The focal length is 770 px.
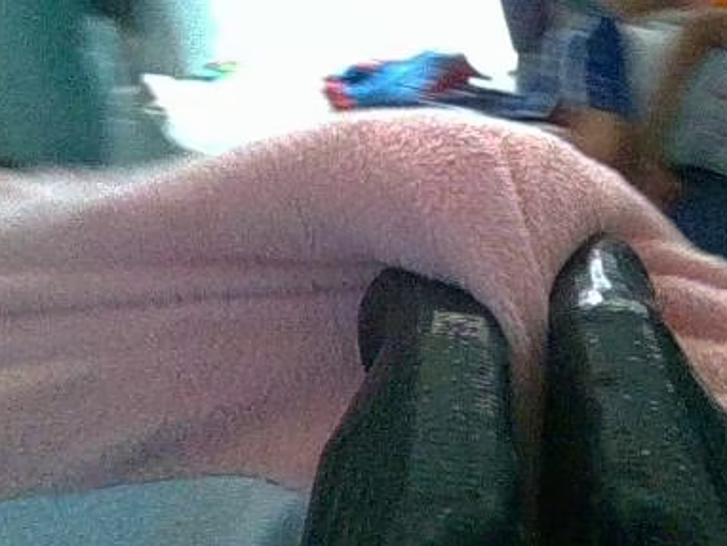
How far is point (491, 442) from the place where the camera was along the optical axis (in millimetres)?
61

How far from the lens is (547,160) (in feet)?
0.29

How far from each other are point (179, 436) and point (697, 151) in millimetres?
960

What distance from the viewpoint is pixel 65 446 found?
4.22 inches

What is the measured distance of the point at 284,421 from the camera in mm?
104

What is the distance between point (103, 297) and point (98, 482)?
0.03 m

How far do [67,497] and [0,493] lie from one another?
0.051 feet

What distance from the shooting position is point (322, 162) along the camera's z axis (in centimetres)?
9.4

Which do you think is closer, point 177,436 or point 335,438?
point 335,438

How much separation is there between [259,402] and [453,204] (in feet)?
0.14

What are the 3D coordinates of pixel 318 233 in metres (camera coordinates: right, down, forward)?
(-0.005, -0.005, 0.096)

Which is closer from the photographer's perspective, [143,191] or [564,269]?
[564,269]

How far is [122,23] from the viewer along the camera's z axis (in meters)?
0.79

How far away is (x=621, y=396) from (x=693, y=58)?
95.1 cm

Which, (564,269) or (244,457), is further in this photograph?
(244,457)

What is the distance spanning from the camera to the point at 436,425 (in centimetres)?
6.2

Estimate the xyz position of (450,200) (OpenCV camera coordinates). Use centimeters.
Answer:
(0.9, -0.8, 8.2)

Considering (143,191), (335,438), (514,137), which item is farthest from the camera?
(143,191)

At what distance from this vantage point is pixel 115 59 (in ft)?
2.77

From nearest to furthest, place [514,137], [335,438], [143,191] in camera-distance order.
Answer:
[335,438]
[514,137]
[143,191]

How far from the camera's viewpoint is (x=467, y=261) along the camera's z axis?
0.255ft

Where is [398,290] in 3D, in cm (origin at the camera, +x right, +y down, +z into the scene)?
(0.4, 0.2, 8.0)
